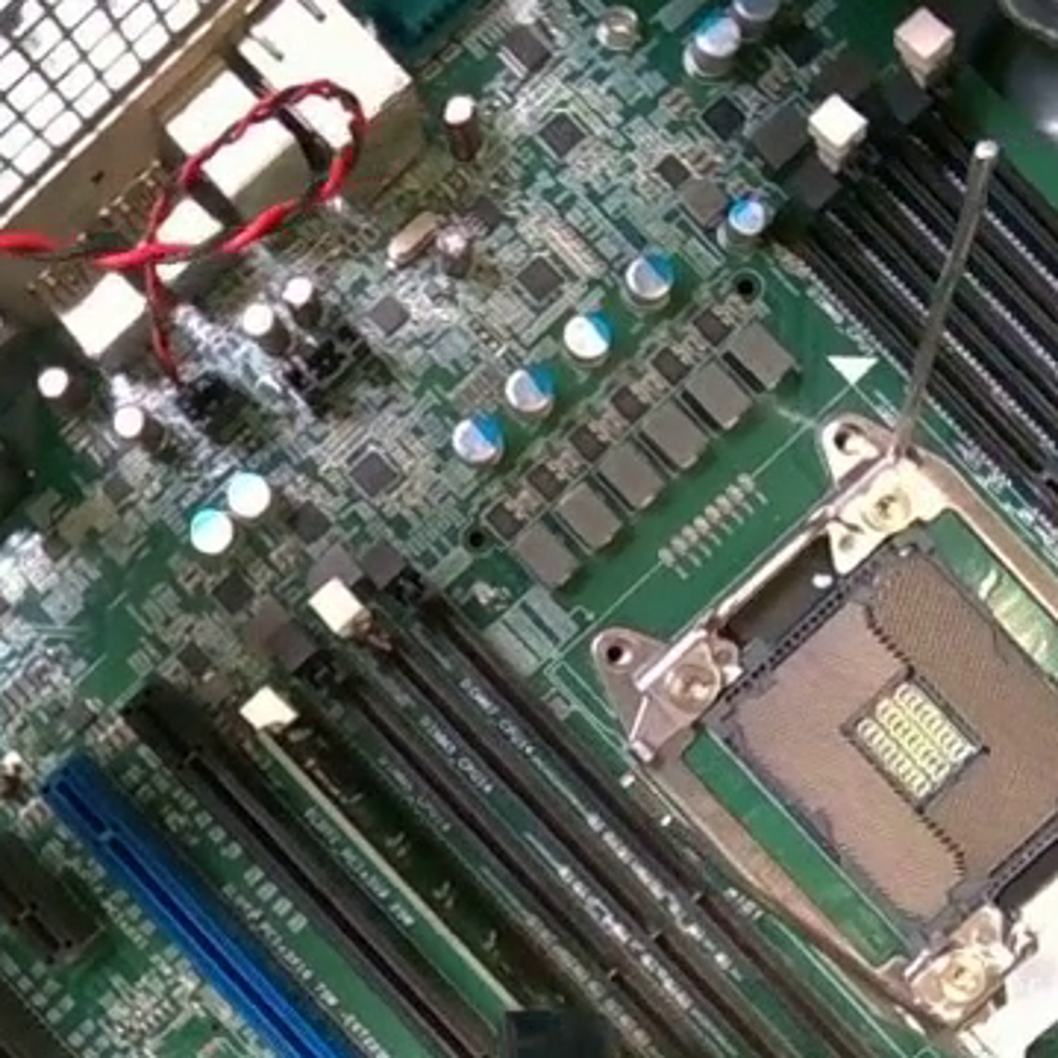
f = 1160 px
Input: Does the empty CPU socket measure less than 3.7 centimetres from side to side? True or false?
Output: False.
